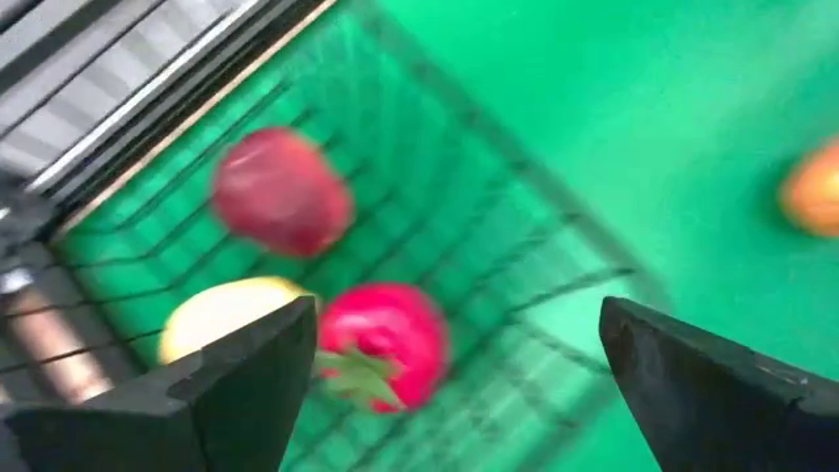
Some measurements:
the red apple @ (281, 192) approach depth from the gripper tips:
0.123 metres.
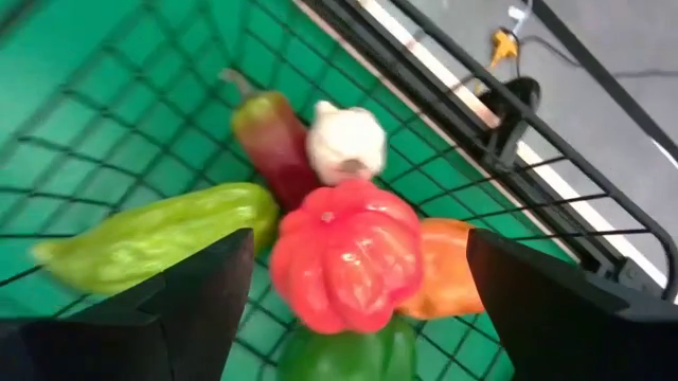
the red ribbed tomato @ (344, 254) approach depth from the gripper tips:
0.032 metres.
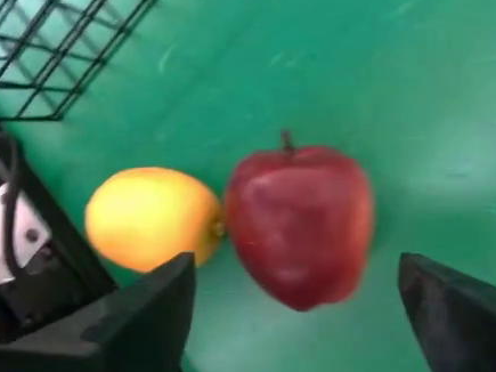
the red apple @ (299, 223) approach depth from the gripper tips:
0.040 metres.
